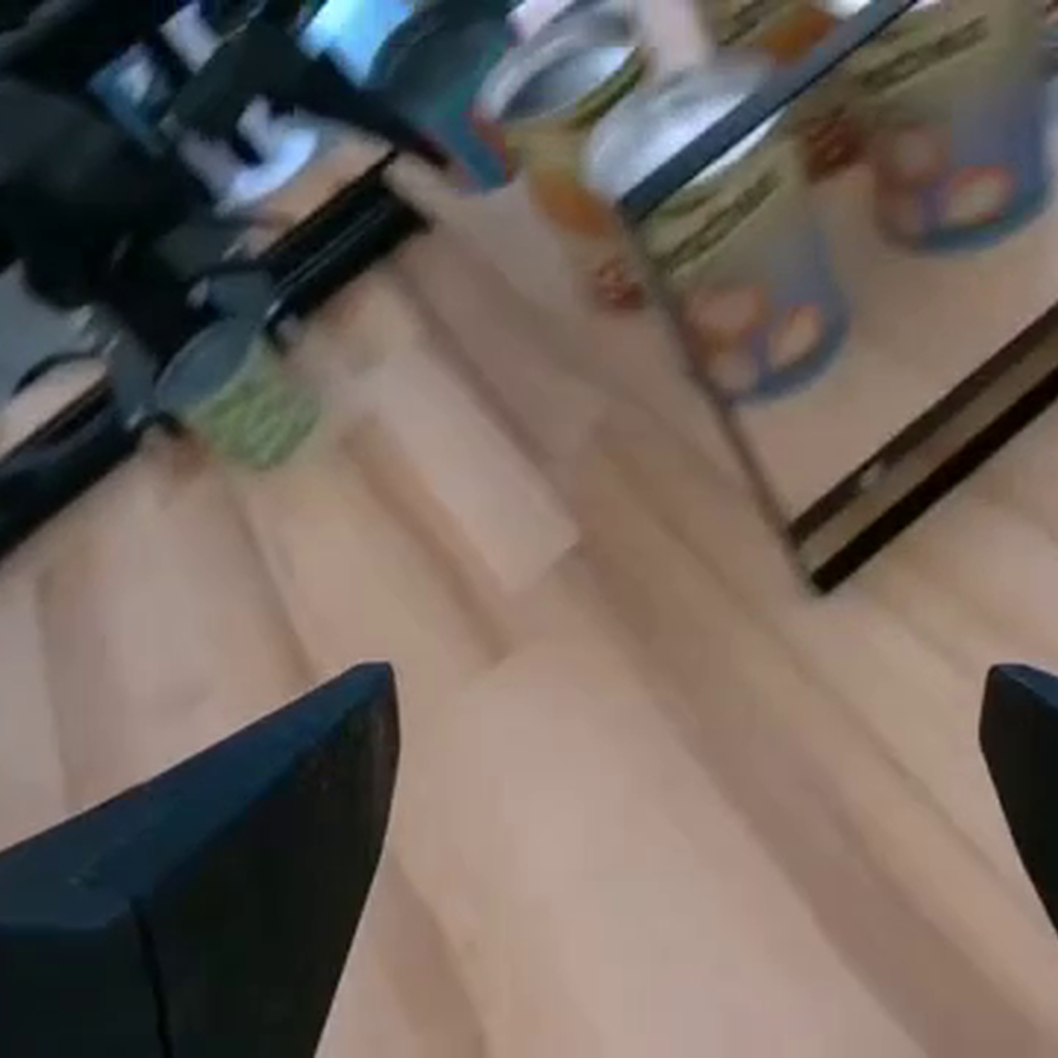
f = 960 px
Q: How wide is the green-dotted can near (x=233, y=395) from the gripper's point of view (millimetres)? A rough figure will do.
A: 81
Q: Tell me the distance from the viewpoint to the green-dotted can near (x=233, y=395). (in millimetres) A rough figure will do.
A: 507
